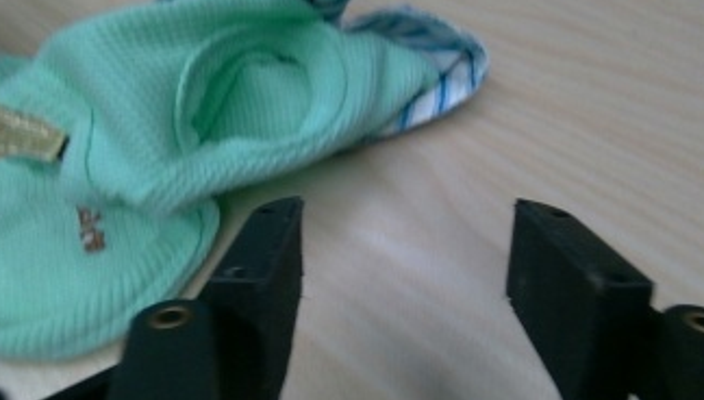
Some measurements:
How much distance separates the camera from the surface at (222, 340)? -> Roughly 7.2 cm
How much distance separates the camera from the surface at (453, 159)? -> Roughly 18.2 cm
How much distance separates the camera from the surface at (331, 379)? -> Roughly 14.2 cm
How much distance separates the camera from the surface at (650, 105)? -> Roughly 19.2 cm
